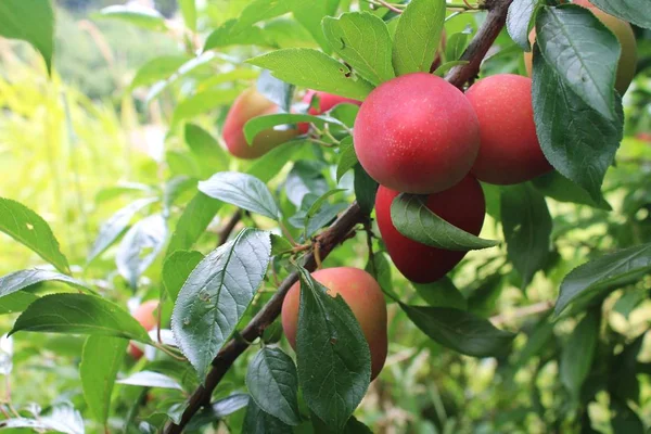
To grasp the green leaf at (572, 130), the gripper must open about 34 millimetres.
